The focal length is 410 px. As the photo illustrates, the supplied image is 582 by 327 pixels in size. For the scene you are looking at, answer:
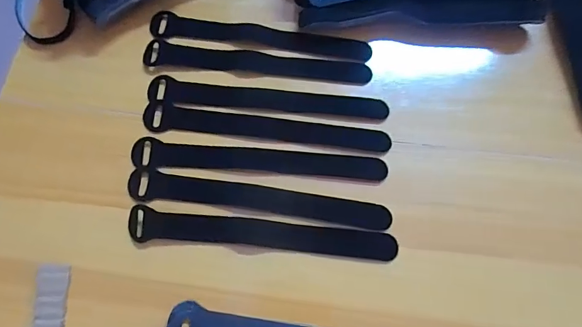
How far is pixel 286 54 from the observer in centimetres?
35.6

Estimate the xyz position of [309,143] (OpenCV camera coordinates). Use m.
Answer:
(0.015, -0.018, 0.341)

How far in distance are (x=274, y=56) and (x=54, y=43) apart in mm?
196

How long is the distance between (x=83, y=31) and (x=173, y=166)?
0.156m

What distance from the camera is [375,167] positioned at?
0.325m

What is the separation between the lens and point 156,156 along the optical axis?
0.316 metres

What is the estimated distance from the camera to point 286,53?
35.6 centimetres

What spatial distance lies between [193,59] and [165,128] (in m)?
0.070

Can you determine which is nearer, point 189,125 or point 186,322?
point 186,322

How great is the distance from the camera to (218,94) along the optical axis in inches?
13.34

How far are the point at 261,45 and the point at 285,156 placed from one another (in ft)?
0.341

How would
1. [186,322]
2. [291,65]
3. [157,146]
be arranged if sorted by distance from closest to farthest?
[186,322] < [157,146] < [291,65]

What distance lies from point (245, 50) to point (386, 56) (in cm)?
26.2

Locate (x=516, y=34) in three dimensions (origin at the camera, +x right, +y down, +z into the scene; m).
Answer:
(0.193, -0.113, 0.362)

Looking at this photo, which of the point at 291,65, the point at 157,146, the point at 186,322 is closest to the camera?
the point at 186,322

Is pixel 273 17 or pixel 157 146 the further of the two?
pixel 273 17

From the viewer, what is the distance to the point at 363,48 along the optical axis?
1.162ft

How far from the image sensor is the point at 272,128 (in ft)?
1.128

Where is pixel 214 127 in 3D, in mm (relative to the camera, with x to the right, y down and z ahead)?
(-65, -31, 337)

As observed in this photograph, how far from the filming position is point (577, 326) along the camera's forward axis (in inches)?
21.52

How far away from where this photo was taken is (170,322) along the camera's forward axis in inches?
10.89

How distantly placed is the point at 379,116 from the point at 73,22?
27.9 centimetres

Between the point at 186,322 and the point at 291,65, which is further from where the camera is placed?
the point at 291,65
